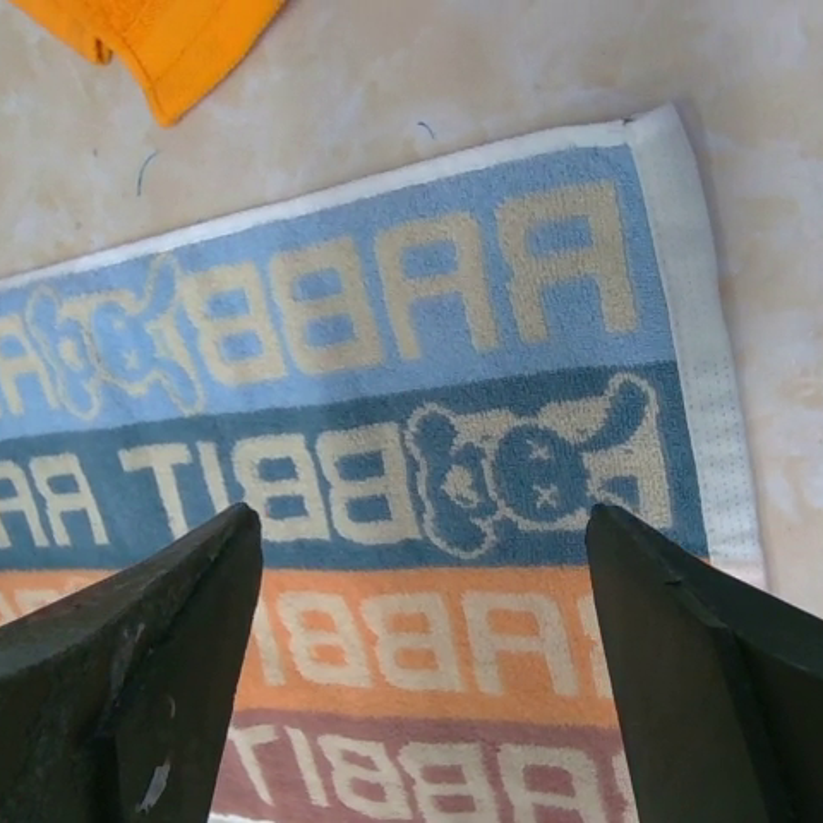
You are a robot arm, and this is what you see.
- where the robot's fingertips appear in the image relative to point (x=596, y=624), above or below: Above
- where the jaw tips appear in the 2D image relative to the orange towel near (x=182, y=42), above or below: Below
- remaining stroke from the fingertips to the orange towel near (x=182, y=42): 158 mm
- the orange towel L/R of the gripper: Left
